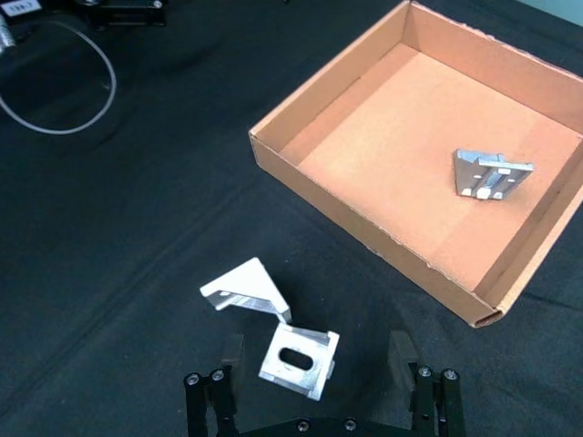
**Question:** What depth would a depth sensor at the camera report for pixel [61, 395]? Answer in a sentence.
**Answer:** I'd estimate 22 cm.

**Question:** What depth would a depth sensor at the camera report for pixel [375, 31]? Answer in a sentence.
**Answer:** I'd estimate 31 cm.

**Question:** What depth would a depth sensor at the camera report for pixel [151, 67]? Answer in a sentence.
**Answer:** I'd estimate 35 cm.

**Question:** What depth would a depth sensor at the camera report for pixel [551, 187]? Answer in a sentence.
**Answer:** I'd estimate 27 cm.

